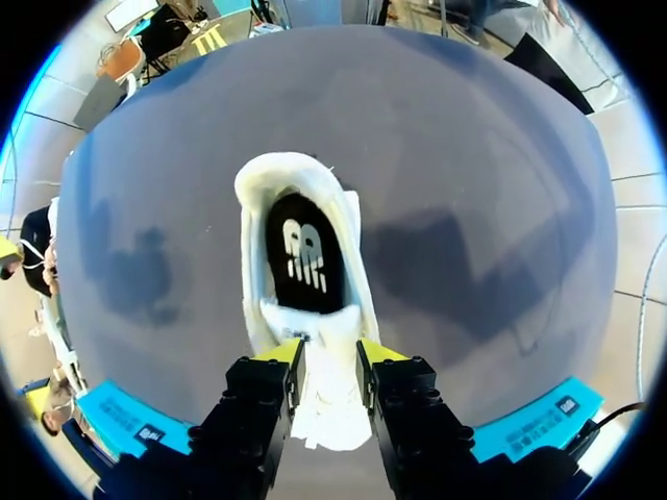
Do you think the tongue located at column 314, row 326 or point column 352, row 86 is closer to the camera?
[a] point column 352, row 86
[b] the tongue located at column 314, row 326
b
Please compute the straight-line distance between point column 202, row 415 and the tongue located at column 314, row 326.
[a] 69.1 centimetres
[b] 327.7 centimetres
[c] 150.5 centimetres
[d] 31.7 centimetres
d
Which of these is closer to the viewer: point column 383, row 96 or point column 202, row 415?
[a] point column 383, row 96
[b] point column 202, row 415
a
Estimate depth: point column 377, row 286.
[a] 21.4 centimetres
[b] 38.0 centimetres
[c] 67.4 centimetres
a
